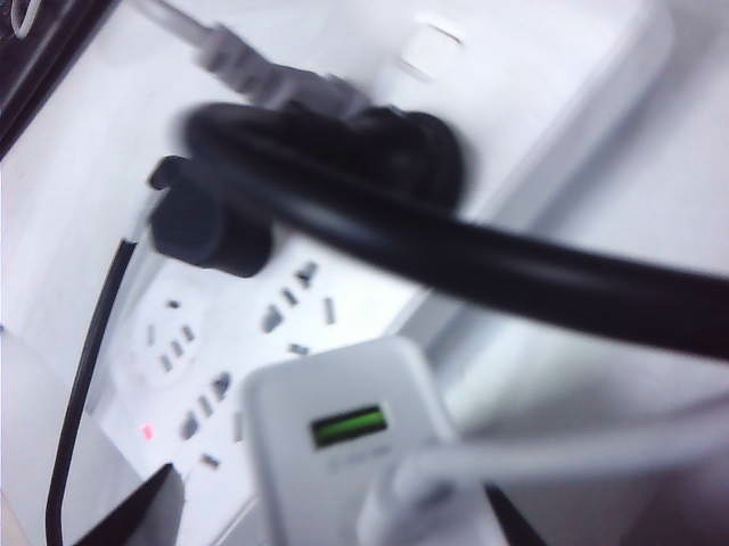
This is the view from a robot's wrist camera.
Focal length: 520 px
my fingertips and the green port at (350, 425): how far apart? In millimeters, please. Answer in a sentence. From the end effector fingertips to the green port at (350, 425) it is 15 mm.
